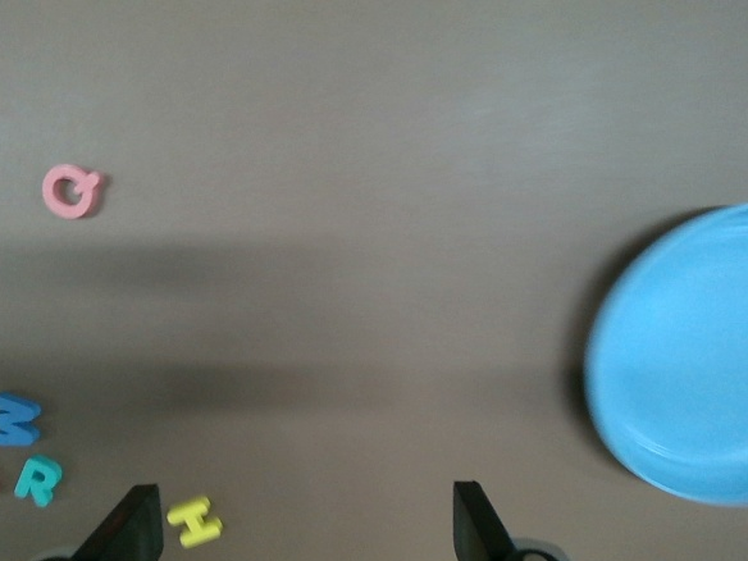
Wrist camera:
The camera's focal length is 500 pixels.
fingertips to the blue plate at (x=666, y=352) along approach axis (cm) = 15.9
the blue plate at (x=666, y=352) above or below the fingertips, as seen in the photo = above
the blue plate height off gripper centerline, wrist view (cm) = up 1.3
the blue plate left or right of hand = right
